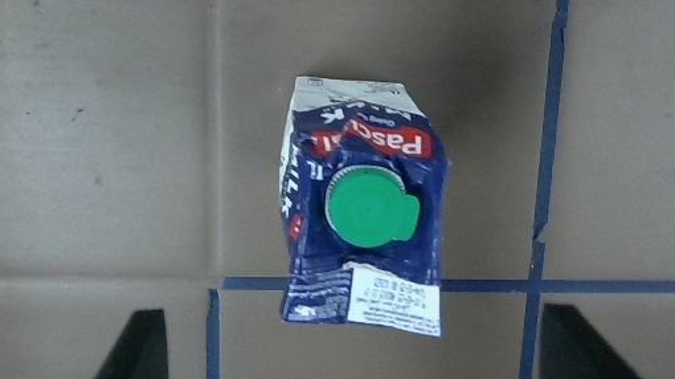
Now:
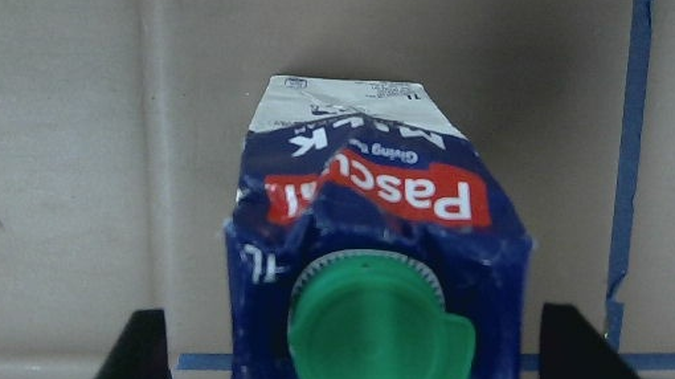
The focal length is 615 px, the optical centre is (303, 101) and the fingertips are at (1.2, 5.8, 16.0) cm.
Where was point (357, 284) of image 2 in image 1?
[362, 181]
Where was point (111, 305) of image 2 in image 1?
[175, 240]
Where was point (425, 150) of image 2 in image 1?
[399, 120]
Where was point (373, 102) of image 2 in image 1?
[369, 95]
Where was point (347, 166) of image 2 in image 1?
[356, 126]
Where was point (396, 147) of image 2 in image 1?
[383, 118]
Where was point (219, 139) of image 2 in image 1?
[257, 121]
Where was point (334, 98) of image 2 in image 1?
[343, 92]
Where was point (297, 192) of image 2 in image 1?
[329, 140]
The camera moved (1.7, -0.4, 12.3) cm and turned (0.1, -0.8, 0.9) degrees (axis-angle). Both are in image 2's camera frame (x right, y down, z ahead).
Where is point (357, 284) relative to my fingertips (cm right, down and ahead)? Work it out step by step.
In image 1: (362, 181)
Lens distortion: small
Corrected for the turn = (362, 181) rotated by (-0.1, 0.8, -0.9) degrees = (372, 181)
Disparity in y = 181 - 284 = -103 px
Pixels from centre = 181 - 101 = 80 px
Depth = (focal length · move down - pixels from centre · move ahead) / disparity = (615 · (-0.4) - 80 · 12.3) / (-103) = (-246 - 984) / (-103) = -1230 / (-103) = 11.9 cm
Right of the camera = (x - centre x) · depth / focal length = (357 - 303) · 11.9 / 615 = 1.0 cm
Down from the camera = (y - centre y) · depth / focal length = (284 - 101) · 11.9 / 615 = 3.5 cm
Offset = (right, down, depth) - fingertips = (1.0, 3.5, 11.9) - (1.2, 5.8, 16.0) = (-0.2, -2.3, -4.1) cm
Would the fingertips close on that exact spot? no
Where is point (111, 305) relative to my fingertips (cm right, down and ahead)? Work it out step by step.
In image 1: (175, 240)
Lens distortion: small
Corrected for the turn = (175, 240) rotated by (-0.1, 0.8, -0.9) degrees = (186, 243)
Disparity in x = 186 - 111 = 75 px
Pixels from centre = 186 - 303 = -117 px
Depth = (focal length · move right - pixels from centre · move ahead) / disparity = (615 · 1.7 - (-117) · 12.3) / 75 = (1045.5 - (-1439.1)) / 75 = 2484.6 / 75 = 33.1 cm
Right of the camera = (x - centre x) · depth / focal length = (111 - 303) · 33.1 / 615 = -10.3 cm
Down from the camera = (y - centre y) · depth / focal length = (305 - 101) · 33.1 / 615 = 11.0 cm
Offset = (right, down, depth) - fingertips = (-10.3, 11.0, 33.1) - (1.2, 5.8, 16.0) = (-11.5, 5.2, 17.1) cm
Would the fingertips close on that exact spot? no
